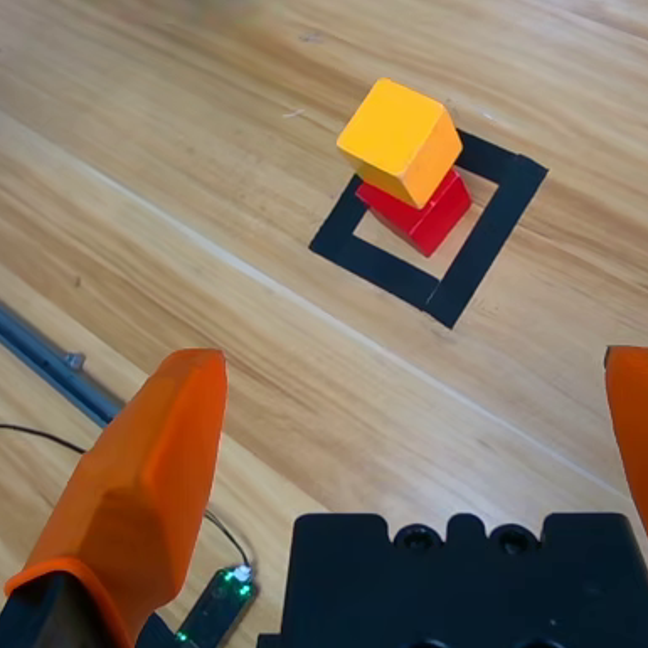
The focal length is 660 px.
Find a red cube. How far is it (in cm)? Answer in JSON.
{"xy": [418, 212], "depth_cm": 33.3}
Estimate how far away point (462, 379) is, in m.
0.352
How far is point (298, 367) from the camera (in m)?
0.381
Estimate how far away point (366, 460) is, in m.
0.359
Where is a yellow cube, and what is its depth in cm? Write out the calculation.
Pixel: (398, 138)
Edge pixels: (357, 111), (446, 172)
Apparent size = sqrt((446 - 357)^2 + (172 - 111)^2) = 108 px
Physical size: about 5.1 cm
Depth = focal length * physical size / apparent size = 660 * 5.1 / 108 = 31.2 cm
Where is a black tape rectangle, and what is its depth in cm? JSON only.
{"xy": [487, 236], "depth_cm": 36.2}
